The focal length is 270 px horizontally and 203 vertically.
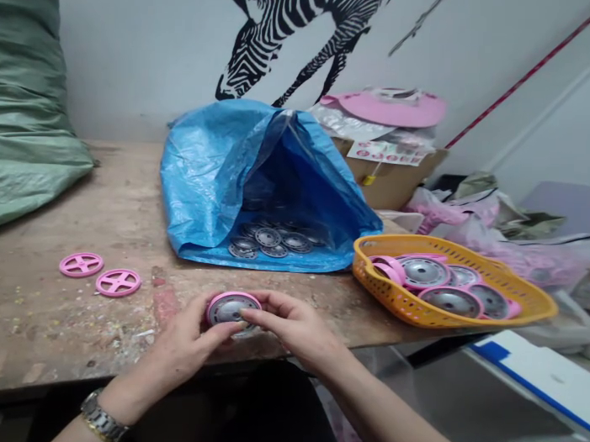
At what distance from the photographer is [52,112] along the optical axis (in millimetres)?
613

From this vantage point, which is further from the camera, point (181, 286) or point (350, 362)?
point (181, 286)

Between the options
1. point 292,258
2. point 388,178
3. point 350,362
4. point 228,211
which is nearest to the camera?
point 350,362

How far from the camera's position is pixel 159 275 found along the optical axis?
395 millimetres

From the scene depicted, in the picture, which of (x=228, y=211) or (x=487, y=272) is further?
(x=487, y=272)

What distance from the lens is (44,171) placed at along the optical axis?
48.4 cm

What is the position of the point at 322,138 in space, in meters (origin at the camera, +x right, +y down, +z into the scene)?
(0.043, -0.213, 0.599)

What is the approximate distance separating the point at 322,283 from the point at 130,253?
0.355 m

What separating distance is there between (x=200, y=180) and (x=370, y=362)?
75.9 centimetres

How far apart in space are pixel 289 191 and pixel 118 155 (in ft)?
2.354

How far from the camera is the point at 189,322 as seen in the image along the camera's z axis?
0.238 m

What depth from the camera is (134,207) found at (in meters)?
0.580

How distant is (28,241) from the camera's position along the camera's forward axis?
0.371m

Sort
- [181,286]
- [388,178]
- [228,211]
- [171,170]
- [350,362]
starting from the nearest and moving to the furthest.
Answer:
[350,362]
[181,286]
[228,211]
[171,170]
[388,178]

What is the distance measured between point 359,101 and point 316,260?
37.26 inches

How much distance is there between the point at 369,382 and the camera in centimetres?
25.0

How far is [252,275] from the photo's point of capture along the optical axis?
0.463 metres

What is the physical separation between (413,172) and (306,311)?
1194mm

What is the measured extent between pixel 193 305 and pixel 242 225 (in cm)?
34.7

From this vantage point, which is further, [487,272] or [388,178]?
[388,178]

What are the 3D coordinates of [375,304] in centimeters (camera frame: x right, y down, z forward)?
(12.5, 18.3, 48.6)

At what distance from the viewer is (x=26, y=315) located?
24.6 cm

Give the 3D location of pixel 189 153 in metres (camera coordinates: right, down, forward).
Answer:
(-0.278, -0.245, 0.703)
